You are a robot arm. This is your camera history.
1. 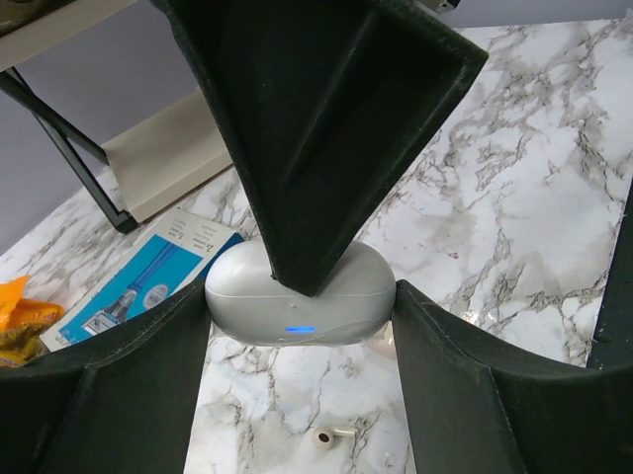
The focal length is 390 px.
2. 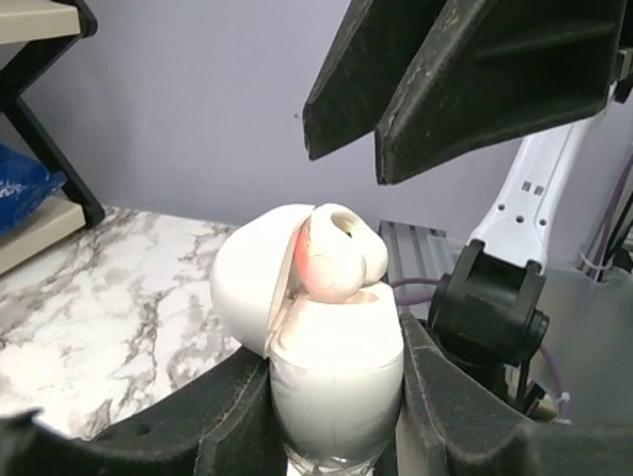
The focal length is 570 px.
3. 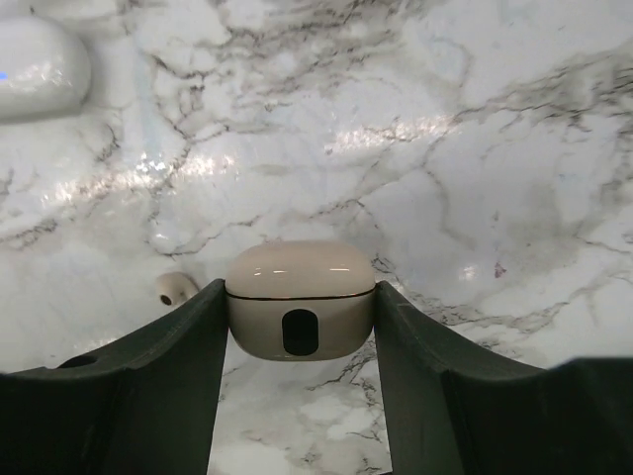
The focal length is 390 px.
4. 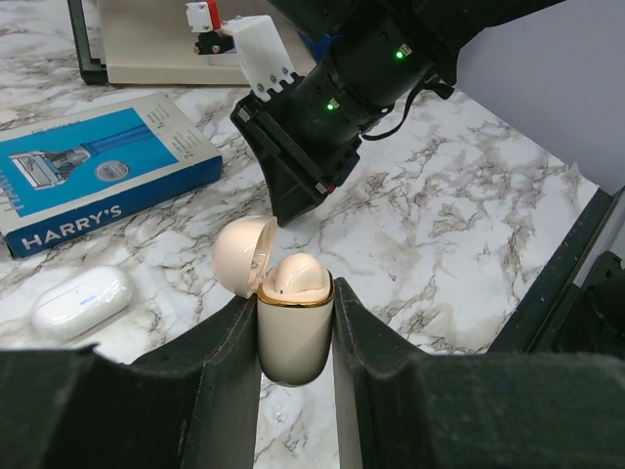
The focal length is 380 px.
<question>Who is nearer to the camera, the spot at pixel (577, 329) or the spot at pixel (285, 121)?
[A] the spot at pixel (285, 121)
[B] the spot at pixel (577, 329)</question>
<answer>[A]</answer>
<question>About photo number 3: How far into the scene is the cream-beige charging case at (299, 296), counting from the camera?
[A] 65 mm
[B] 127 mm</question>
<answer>[B]</answer>
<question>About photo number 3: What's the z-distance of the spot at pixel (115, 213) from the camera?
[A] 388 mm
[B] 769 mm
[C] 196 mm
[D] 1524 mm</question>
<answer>[C]</answer>
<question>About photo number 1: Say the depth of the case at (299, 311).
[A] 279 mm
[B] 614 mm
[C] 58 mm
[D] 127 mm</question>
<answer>[D]</answer>
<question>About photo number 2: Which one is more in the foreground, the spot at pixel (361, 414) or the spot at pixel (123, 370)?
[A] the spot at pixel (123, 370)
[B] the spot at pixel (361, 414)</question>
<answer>[B]</answer>
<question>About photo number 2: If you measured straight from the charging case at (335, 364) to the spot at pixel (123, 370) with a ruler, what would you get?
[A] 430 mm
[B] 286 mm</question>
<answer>[A]</answer>
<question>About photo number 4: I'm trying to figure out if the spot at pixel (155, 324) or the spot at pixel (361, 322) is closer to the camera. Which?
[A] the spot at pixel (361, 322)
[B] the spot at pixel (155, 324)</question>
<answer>[A]</answer>
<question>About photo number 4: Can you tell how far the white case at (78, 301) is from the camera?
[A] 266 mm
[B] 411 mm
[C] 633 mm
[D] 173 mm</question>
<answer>[A]</answer>
